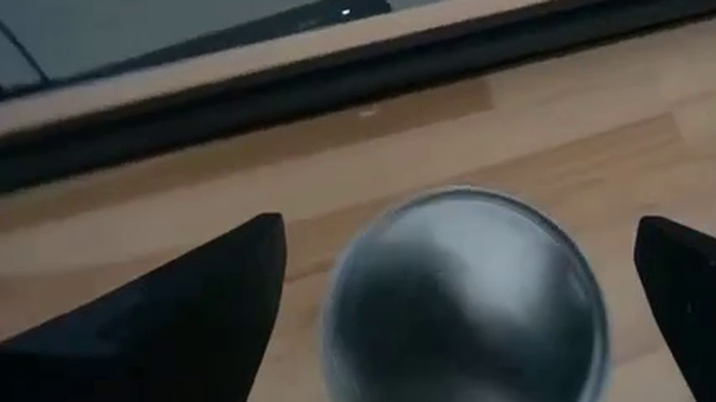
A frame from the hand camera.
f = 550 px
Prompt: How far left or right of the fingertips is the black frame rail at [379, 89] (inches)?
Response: Left 1 inch.

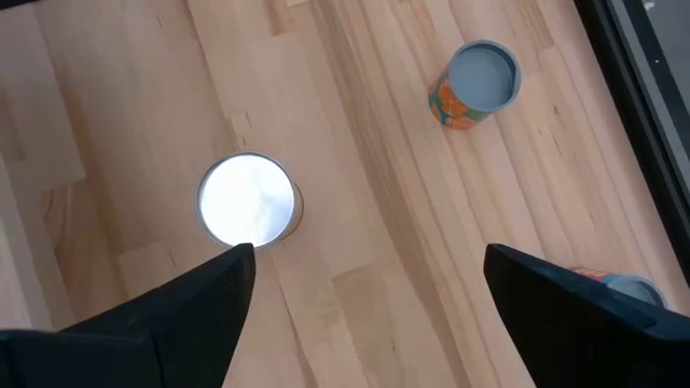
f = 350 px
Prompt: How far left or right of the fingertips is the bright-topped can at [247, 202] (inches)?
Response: Left 3 inches.

